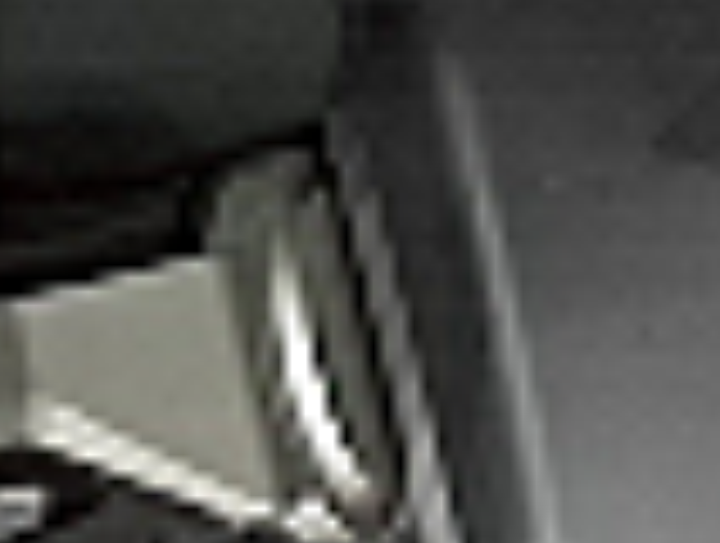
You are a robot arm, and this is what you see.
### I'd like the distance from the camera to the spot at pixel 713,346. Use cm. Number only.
37.6

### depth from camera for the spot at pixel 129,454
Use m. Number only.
0.300

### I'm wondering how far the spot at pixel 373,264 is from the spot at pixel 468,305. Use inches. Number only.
1.4

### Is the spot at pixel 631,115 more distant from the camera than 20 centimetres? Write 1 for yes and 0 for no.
1

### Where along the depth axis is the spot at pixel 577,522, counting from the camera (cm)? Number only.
38.9

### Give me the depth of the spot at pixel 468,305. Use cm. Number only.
39.5

